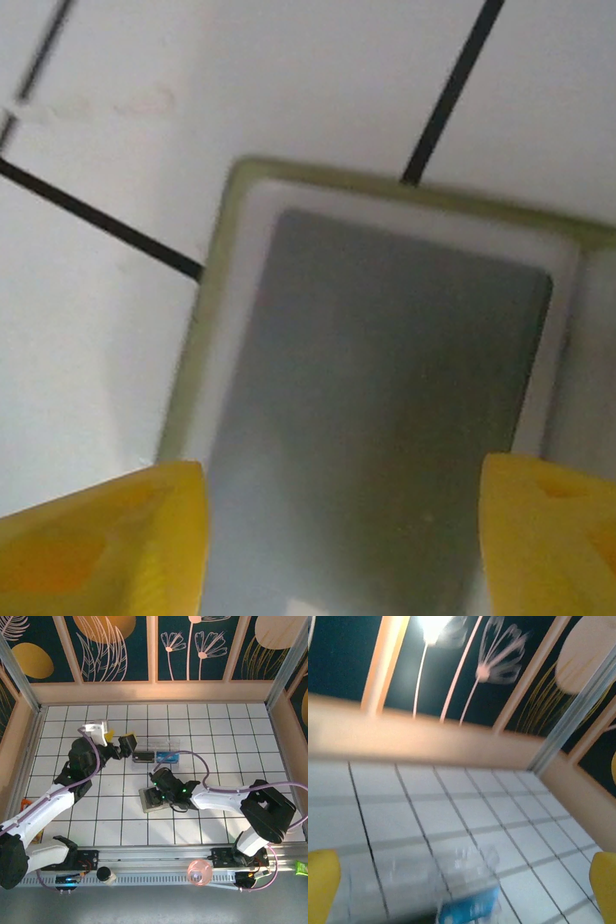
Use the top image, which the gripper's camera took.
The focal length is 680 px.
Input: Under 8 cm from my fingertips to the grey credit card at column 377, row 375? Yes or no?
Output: Yes
